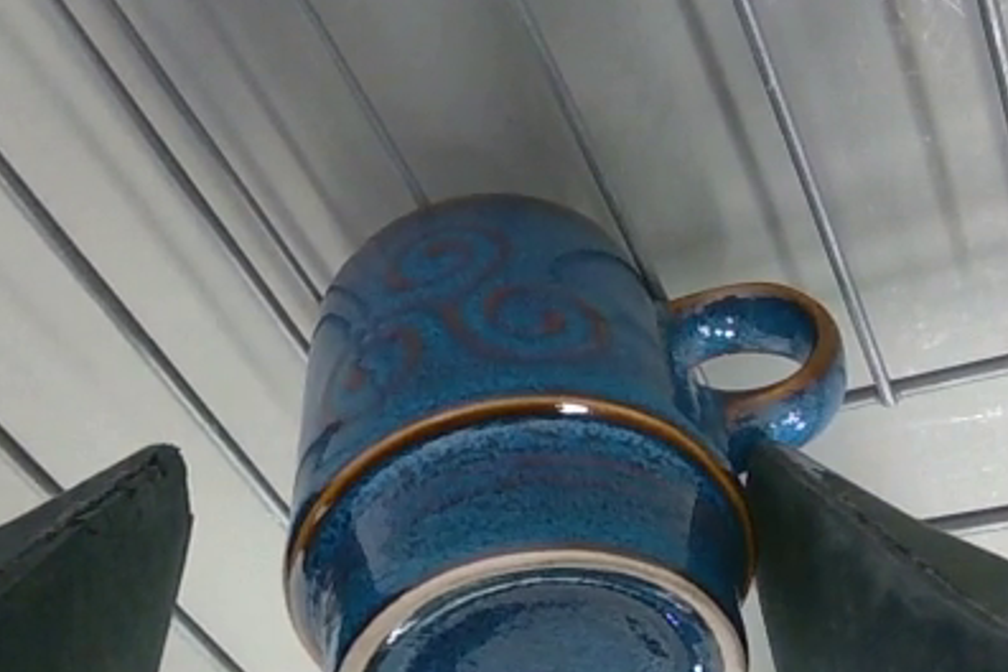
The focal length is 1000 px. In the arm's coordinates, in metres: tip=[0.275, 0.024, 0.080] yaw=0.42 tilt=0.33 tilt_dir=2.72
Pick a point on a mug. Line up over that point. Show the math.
Mug: at (520, 556)
Going straight down, the gripper lands at: (462, 467)
Gap right in the image ≈ 0.014 m
Gap up in the image ≈ 0.018 m (measured parallel to the ground, though from here the point appears below the landing spot)
Image right, in the arm's axes = (cos(yaw), sin(yaw)) = (cos(0.42), sin(0.42)) = (0.913, 0.408)
Image up, in the arm's axes = (-sin(yaw), cos(yaw)) = (-0.408, 0.913)
Move = gap right × image right + gap up × image up = 0.014 × (0.913, 0.408) + 0.018 × (-0.408, 0.913) = (0.005, 0.022) m
Goal = tip + move = (0.275, 0.024) + (0.005, 0.022) = (0.280, 0.046) m
Length of the move = √(0.005² + 0.022²) = 0.023 m
Lined up already (within 0.02 m)? 0.023 ≥ 0.02, so no
